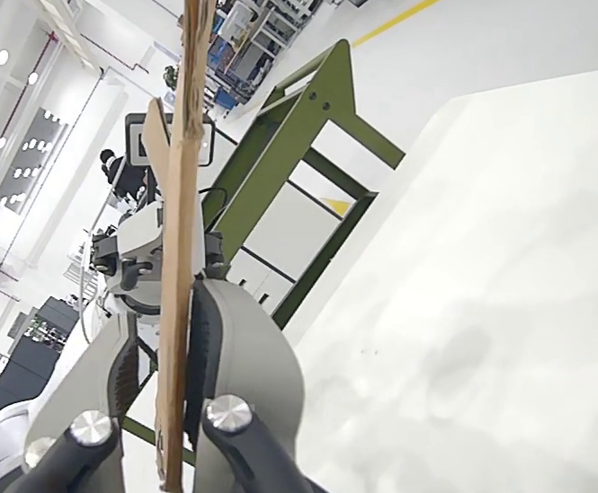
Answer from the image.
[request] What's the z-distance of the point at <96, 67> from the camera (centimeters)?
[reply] Around 638.2 centimeters.
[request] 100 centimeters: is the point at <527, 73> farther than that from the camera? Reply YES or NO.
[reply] YES
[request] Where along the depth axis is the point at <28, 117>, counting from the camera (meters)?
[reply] Looks like 6.055 meters.
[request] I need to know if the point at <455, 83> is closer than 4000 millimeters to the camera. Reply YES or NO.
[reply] YES
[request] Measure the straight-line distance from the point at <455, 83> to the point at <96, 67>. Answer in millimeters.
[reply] Looks like 5889 millimeters.
